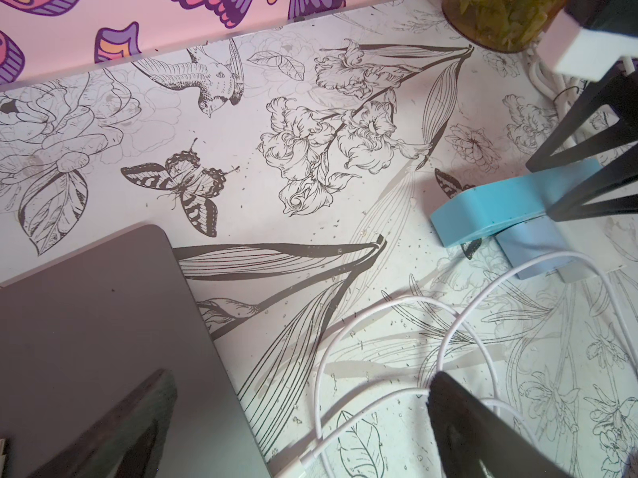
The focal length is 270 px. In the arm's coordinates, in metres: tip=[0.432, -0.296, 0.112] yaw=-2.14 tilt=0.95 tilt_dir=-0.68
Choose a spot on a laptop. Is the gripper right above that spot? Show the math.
Laptop: pixel (42, 352)
Where the gripper would land: (281, 384)
Offset right in the picture ~ -0.142 m
Offset up in the picture ~ 0.016 m
Picture right, in the arm's axes = (cos(yaw), sin(yaw)) = (cos(-2.14), sin(-2.14)) = (-0.539, -0.842)
Picture up, in the arm's axes = (-sin(yaw), cos(yaw)) = (0.842, -0.539)
Move = offset right * picture right + offset up * picture up = -0.142 * (-0.539, -0.842) + 0.016 * (0.842, -0.539) = (0.090, 0.111) m
Goal = tip + move = (0.432, -0.296) + (0.090, 0.111) = (0.522, -0.185) m
Distance to move = sqrt(0.090**2 + 0.111**2) = 0.143 m
Lined up (within 0.02 m)? 0.143 >= 0.02, so no
